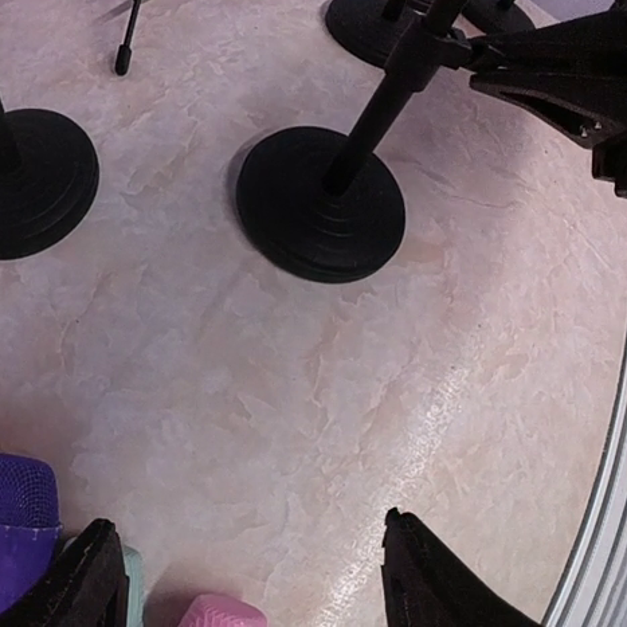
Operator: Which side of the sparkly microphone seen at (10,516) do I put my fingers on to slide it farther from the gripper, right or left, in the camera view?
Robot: Right.
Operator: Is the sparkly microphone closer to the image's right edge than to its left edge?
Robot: No.
